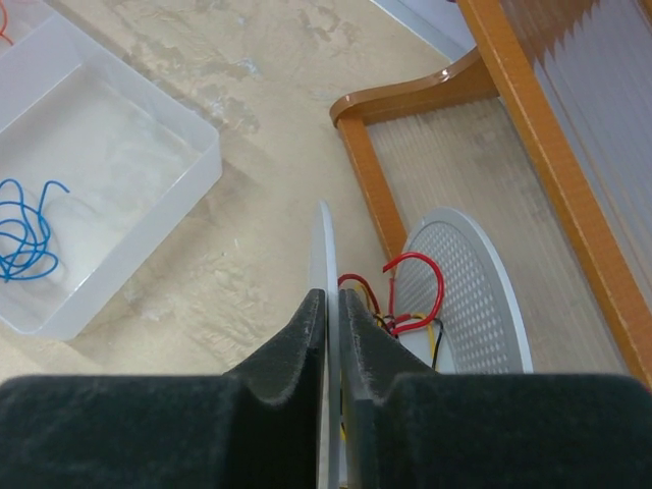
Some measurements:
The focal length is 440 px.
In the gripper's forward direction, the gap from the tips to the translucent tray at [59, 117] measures 21.0 cm.
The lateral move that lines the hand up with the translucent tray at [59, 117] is 21.2 cm to the left.
